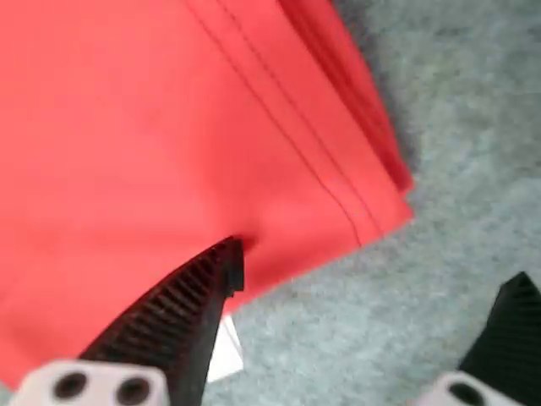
Question: In terms of distance to the camera, which is greater: the spot at column 421, row 113 or the spot at column 389, row 359?
Answer: That would be the spot at column 389, row 359.

Question: How far off is the white tag near column 224, row 354 from the spot at column 389, row 359? Roughly is fine.
Answer: 7 centimetres or so.

Question: Is it the spot at column 386, row 278 or the white tag near column 224, row 354 that's farther from the camera?
Answer: I think the white tag near column 224, row 354.

